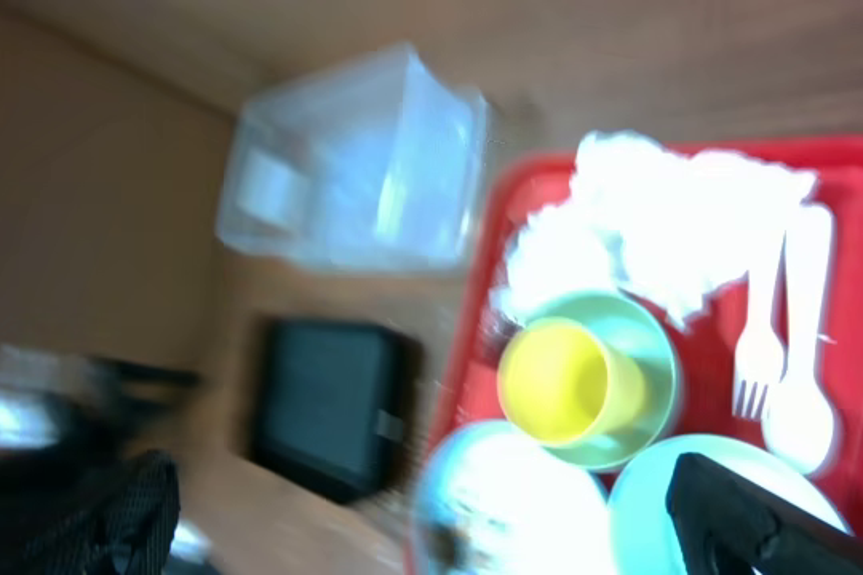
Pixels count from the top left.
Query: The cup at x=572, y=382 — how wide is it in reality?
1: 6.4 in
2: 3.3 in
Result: 2
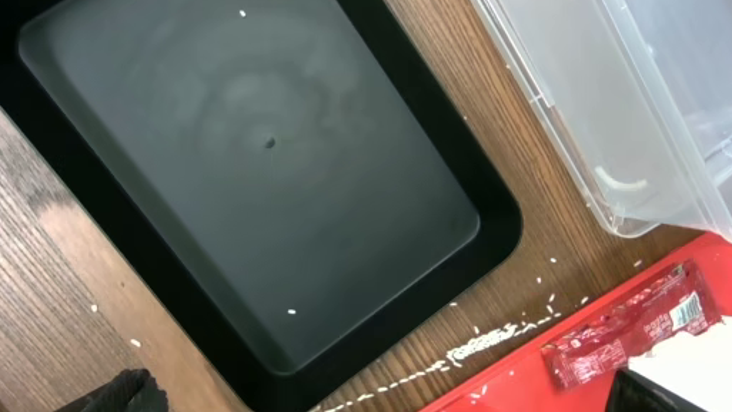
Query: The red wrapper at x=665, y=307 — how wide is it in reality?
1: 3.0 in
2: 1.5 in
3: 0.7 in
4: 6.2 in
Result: 2
